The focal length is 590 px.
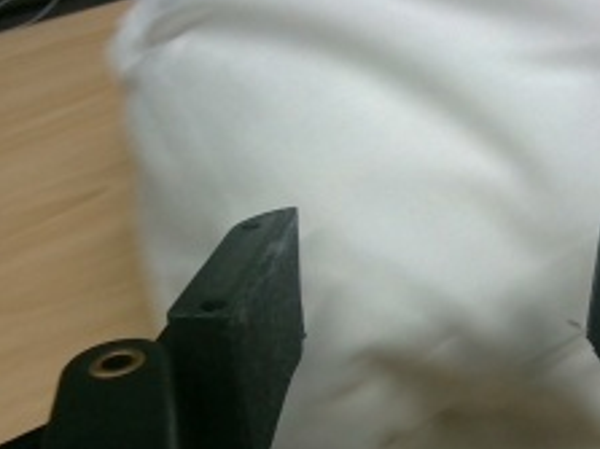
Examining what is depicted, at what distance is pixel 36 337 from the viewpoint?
248 millimetres

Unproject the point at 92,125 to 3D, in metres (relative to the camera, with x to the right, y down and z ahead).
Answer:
(-0.109, -0.053, 0.337)

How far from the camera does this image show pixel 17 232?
0.291m

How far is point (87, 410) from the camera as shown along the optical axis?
0.066m

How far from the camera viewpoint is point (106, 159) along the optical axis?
314 mm

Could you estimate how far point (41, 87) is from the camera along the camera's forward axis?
370mm

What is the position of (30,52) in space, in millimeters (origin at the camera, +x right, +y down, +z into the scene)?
(-166, -108, 401)

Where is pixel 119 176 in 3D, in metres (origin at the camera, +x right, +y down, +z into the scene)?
(-0.086, -0.023, 0.304)

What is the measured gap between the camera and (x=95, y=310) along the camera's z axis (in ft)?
0.823

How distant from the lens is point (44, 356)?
0.242m

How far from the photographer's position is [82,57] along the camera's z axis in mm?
386

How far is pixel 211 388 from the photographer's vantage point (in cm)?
7.9
